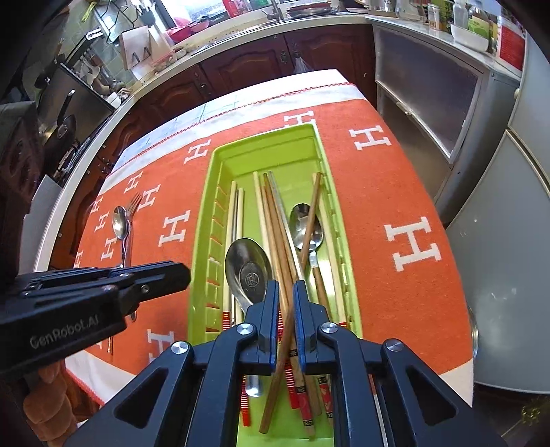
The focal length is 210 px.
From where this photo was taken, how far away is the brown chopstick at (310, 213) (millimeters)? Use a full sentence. The camera is separated from the brown chopstick at (310, 213) by 207 millimeters.
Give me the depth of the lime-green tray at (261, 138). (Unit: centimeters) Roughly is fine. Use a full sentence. The z-distance from the camera to the lime-green tray at (261, 138) is 24 centimeters.
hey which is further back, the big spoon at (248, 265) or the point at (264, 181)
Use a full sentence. Between the big spoon at (248, 265) and the point at (264, 181), the greater distance from the camera belongs to the point at (264, 181).
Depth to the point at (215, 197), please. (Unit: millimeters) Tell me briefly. The point at (215, 197) sits 231 millimeters from the camera.
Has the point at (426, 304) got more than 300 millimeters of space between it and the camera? no
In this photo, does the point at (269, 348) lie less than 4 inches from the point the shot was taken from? yes
